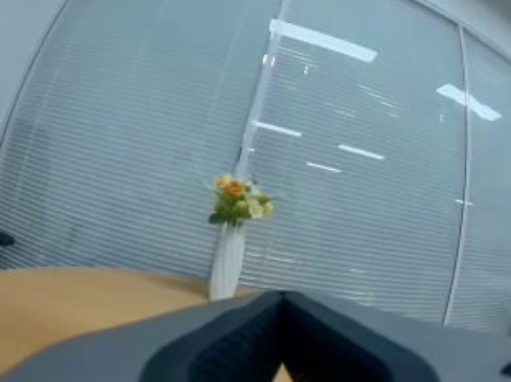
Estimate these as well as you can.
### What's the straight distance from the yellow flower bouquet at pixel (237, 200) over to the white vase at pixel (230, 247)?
119 mm

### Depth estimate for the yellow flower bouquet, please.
589 mm

